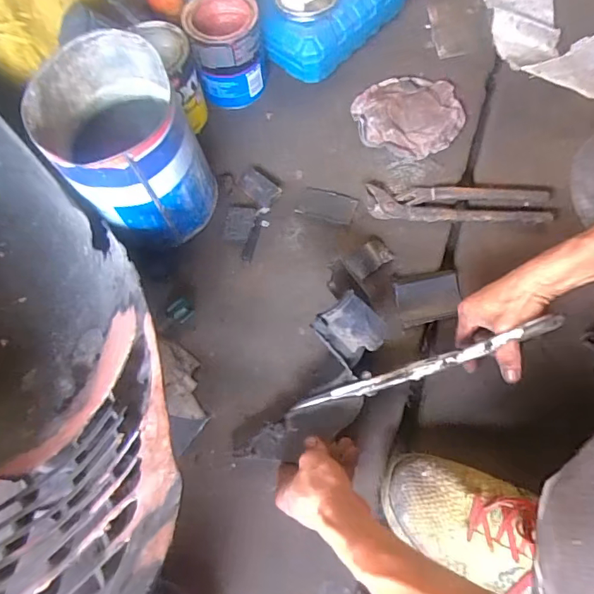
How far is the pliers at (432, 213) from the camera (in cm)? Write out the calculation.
Opposite edges: (366, 199), (551, 221)
Physical size across the view ≈ 25.0 cm
Size in pixels = sqrt((551 - 366)^2 + (221 - 199)^2) = 186 px
Focal length ≈ 470 px
Distance = focal length * physical size / size in pixels = 470 * 25.0 / 186 = 63.2 cm
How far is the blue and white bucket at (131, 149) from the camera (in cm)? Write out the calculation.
Opposite edges: (82, 35), (180, 244)
Physical size across the view ≈ 28.3 cm
Size in pixels = sqrt((180 - 82)^2 + (244 - 35)^2) = 231 px
Distance = focal length * physical size / size in pixels = 470 * 28.3 / 231 = 57.6 cm
